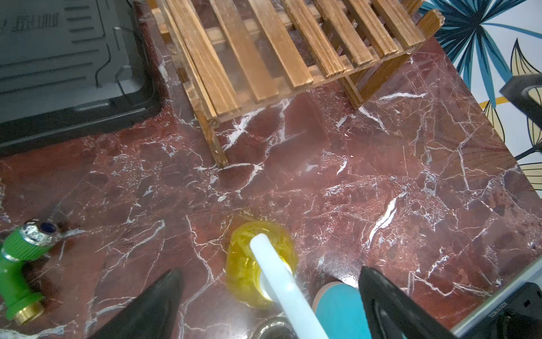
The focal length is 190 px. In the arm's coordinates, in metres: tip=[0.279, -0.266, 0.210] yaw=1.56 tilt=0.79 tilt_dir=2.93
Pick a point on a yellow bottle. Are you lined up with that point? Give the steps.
Yellow bottle: pixel (243, 271)
Spot straight below the gripper: (261, 265)
Gap right in the image: about -0.007 m
Gap up in the image: about -0.013 m
Image right, in the arm's axes = (cos(yaw), sin(yaw)) = (cos(1.56), sin(1.56)) = (0.011, 1.000)
Image up, in the arm's axes = (-sin(yaw), cos(yaw)) = (-1.000, 0.011)
Move = gap right * image right + gap up * image up = -0.007 * (0.011, 1.000) + (-0.013) * (-1.000, 0.011) = (0.013, -0.007) m
Goal = tip + move = (0.279, -0.266) + (0.013, -0.007) = (0.292, -0.273) m
Distance to move = sqrt(0.013^2 + (-0.007)^2) = 0.015 m
Lined up (within 0.02 m)? 0.015 < 0.02, so yes
